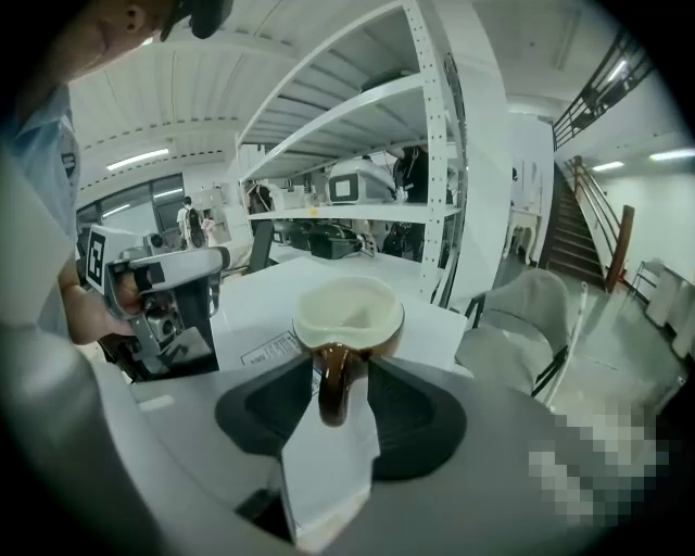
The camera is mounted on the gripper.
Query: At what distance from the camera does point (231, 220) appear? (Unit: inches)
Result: It's 151.1 inches away.
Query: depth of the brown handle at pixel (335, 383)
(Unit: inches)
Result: Maybe 3.8 inches.
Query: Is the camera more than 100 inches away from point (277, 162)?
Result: No
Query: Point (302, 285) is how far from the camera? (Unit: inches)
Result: 12.7 inches.
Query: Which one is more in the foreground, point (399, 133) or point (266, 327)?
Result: Point (266, 327) is nearer.
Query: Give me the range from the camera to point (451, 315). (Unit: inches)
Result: The camera is 7.9 inches from point (451, 315).
